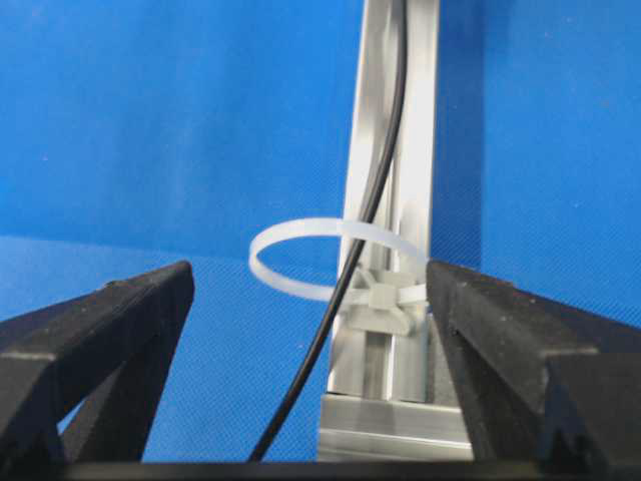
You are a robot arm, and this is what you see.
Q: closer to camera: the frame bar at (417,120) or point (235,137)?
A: The frame bar at (417,120).
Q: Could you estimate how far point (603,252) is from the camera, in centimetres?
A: The camera is 24 centimetres from point (603,252).
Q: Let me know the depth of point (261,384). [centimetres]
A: The camera is 22 centimetres from point (261,384).
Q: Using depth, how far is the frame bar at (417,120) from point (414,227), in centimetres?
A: Somewhere around 4 centimetres.
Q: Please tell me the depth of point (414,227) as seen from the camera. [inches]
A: I'd estimate 9 inches.
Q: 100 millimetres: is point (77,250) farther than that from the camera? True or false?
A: true
